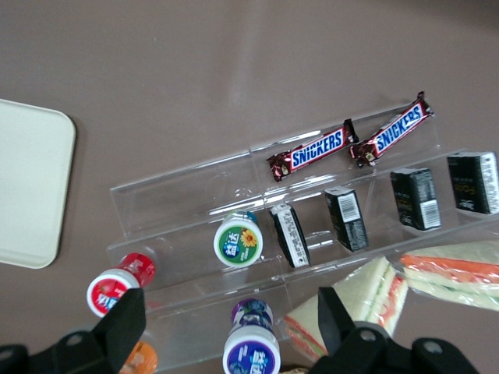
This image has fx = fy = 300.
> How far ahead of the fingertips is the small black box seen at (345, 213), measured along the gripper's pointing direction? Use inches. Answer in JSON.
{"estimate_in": 8}
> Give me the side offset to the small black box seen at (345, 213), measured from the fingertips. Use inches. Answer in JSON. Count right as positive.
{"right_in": 5}
